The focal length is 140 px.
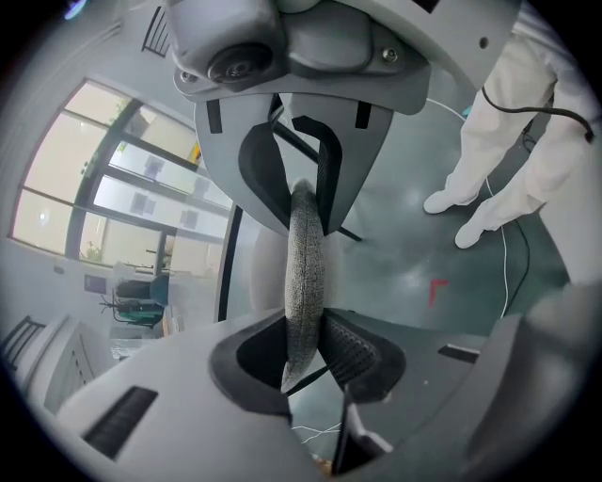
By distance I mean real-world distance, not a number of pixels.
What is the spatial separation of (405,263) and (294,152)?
4.643ft

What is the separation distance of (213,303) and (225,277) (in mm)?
61

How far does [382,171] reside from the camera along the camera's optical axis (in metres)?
0.834

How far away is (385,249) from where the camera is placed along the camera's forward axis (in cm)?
75.6

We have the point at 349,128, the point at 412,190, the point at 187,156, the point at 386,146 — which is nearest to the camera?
the point at 349,128

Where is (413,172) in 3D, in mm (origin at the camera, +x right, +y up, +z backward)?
(700, 418, -716)

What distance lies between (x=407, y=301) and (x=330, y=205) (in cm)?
86.4

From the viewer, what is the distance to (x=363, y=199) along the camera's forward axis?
0.882 m

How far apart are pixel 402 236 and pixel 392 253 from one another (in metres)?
0.112

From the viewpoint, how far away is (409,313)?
0.608 m

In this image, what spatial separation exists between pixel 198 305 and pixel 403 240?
94.2cm

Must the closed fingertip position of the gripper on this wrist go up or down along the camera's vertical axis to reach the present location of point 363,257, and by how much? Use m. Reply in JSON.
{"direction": "down", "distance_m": 0.063}

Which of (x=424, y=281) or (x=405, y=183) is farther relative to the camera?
(x=405, y=183)

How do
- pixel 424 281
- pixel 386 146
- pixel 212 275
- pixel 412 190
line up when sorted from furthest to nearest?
pixel 386 146 > pixel 412 190 > pixel 424 281 > pixel 212 275

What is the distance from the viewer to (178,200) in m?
2.605

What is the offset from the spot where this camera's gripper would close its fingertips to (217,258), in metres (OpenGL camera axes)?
(-0.182, 0.013, -0.153)

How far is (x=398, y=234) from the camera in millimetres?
727

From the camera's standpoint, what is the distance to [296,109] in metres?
0.043

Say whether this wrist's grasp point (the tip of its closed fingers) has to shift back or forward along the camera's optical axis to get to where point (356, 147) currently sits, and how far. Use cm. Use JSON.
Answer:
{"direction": "back", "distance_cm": 5.8}

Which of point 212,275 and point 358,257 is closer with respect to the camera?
point 212,275

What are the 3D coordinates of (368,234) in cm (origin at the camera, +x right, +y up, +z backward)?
(40.2, 2.2, -82.7)

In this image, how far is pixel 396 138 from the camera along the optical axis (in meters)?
0.800

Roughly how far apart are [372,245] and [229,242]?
0.779 meters

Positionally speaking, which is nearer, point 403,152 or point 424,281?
point 424,281

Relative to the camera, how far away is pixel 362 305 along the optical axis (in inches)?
30.03

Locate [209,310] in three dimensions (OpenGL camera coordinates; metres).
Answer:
(-0.197, -0.151, -0.248)

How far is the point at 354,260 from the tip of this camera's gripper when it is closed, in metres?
0.806
